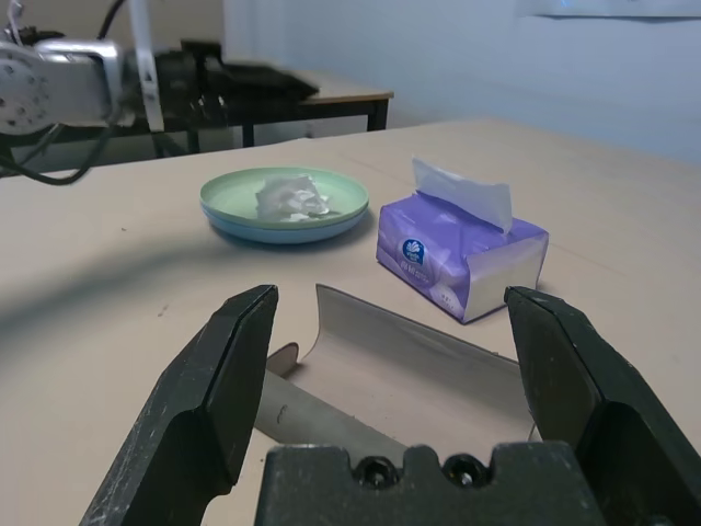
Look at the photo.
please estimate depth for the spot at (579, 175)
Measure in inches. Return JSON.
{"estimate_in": 29.2}
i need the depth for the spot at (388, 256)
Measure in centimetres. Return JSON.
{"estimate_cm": 40.0}
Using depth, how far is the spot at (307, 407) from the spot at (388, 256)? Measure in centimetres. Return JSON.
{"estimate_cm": 20.0}
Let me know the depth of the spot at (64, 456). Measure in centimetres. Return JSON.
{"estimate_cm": 21.9}
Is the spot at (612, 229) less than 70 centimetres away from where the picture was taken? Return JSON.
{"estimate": true}
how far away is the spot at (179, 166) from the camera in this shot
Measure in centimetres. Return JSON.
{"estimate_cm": 65.8}
